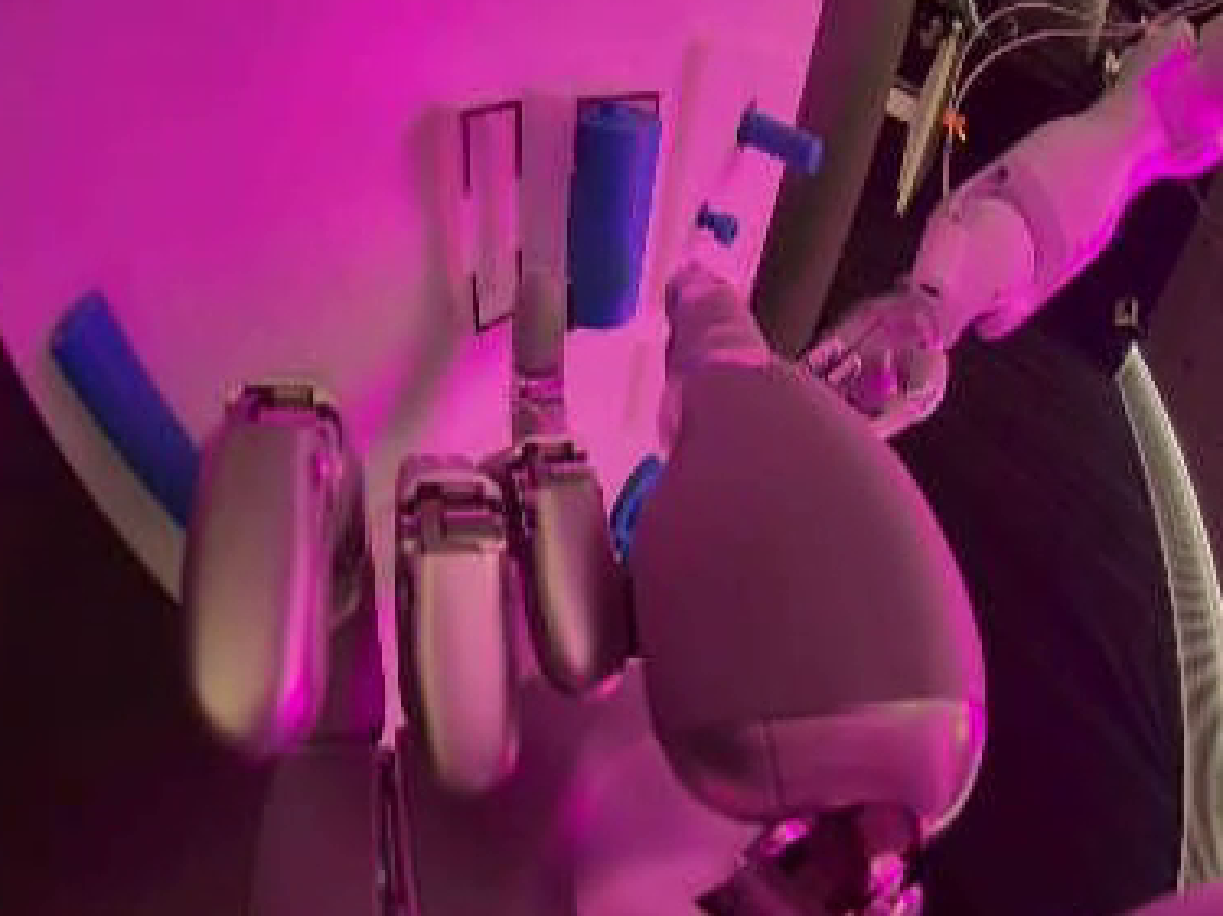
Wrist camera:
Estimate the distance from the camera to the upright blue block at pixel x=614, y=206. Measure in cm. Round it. 13cm
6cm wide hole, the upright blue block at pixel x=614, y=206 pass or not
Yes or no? yes
